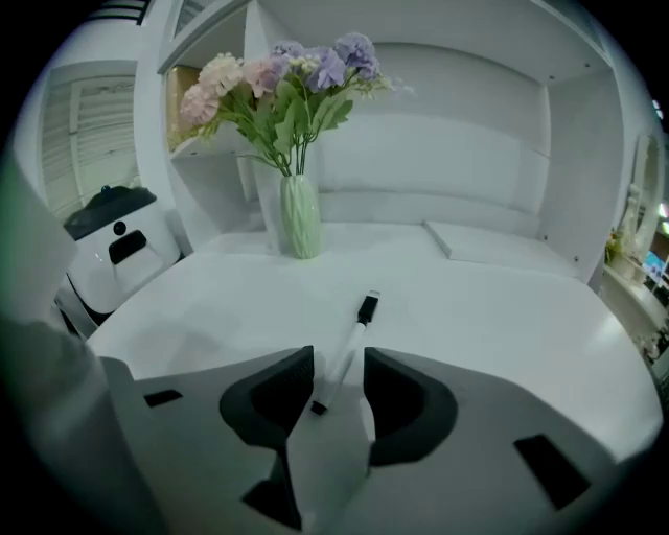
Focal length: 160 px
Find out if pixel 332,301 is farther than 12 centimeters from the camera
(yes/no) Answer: Yes
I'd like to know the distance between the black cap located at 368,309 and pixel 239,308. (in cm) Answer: 15.0 centimeters
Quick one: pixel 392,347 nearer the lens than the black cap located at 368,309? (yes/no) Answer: Yes
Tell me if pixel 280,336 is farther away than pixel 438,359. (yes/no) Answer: Yes
